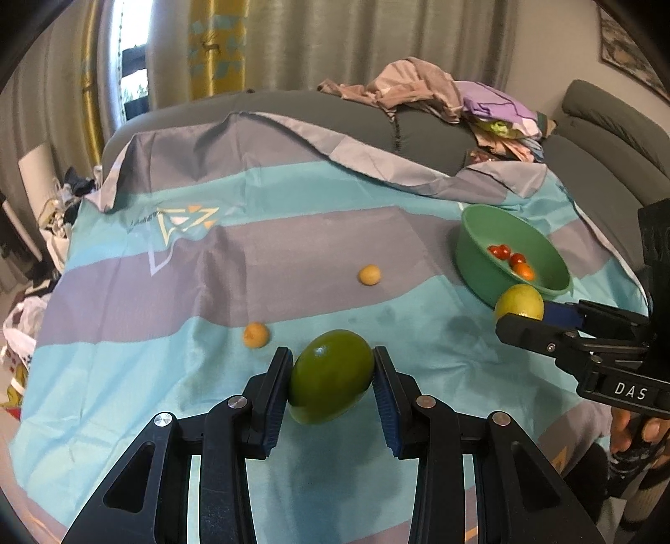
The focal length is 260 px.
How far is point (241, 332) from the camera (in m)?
0.262
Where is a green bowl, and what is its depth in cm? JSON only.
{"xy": [489, 276], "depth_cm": 28.5}
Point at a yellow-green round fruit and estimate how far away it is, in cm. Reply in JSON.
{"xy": [331, 375], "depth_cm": 9.6}
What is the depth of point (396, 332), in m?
0.280
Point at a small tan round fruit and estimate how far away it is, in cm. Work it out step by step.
Position in the image: (256, 335)
Edges: (256, 322), (256, 348)
Size in the image = 348 - 322 = 26 px
Physical size: about 2.6 cm
Depth = focal length * physical size / size in the image = 260 * 2.6 / 26 = 26.0 cm
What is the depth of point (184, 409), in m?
0.167
